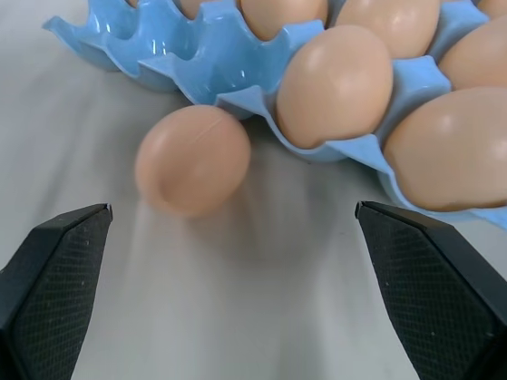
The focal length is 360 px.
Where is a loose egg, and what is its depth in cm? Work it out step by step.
Pixel: (194, 160)
Edge pixels: (150, 203), (234, 119)
Apparent size = sqrt((234 - 150)^2 + (203 - 119)^2) = 119 px
Actual size ≈ 4.9 cm
Depth = focal length * actual size / apparent size = 360 * 4.9 / 119 = 14.8 cm
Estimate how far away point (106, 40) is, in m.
0.185
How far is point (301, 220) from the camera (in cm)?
15.3
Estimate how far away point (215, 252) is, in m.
0.149
